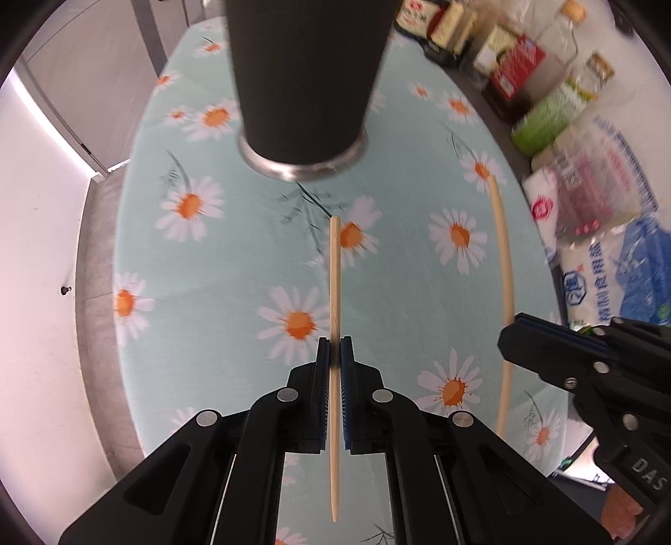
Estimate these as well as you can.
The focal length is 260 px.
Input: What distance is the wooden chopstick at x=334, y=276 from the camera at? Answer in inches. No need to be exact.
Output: 5 inches
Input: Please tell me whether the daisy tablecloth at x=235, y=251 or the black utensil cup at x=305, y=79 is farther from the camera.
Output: the daisy tablecloth
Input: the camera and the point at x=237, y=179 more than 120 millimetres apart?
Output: yes
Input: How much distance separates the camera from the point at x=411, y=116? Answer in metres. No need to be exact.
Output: 0.24 metres
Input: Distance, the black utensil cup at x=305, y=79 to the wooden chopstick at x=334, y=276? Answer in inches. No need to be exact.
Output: 4 inches
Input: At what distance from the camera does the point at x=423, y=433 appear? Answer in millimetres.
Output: 61 millimetres
